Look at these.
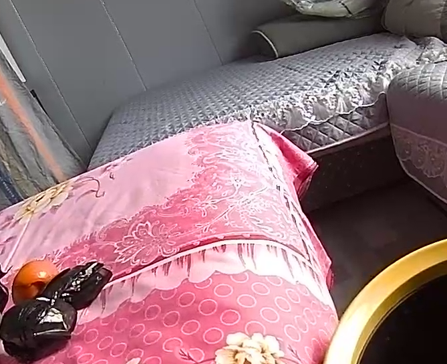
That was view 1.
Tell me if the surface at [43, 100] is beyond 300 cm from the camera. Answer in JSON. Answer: {"answer": false}
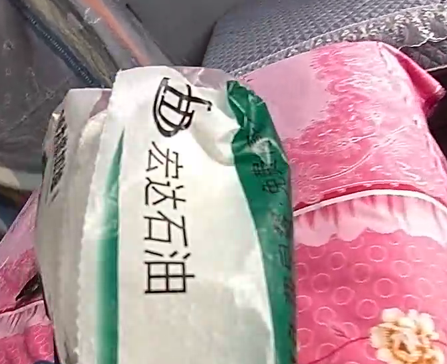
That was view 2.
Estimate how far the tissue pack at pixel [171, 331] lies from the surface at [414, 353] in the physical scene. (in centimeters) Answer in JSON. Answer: {"answer_cm": 19.6}
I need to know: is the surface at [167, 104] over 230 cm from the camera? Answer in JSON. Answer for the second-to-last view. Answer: {"answer": false}
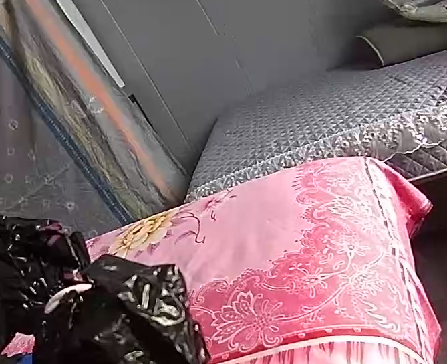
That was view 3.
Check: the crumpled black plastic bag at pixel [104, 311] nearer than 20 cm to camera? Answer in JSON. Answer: {"answer": true}
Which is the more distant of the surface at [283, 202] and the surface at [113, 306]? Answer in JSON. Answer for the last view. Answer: {"answer": "surface at [283, 202]"}
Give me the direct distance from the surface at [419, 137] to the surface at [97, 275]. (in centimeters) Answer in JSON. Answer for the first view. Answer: {"answer_cm": 91.5}
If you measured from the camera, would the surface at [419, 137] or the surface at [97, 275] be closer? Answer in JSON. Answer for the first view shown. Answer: {"answer": "surface at [97, 275]"}
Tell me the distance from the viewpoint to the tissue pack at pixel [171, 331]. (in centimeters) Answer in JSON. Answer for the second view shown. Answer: {"answer_cm": 7.8}
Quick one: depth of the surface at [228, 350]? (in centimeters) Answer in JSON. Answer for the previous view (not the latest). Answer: {"answer_cm": 7.8}
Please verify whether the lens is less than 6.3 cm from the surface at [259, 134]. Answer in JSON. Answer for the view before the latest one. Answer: {"answer": false}
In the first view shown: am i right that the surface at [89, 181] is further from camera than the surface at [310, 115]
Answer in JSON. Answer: {"answer": false}
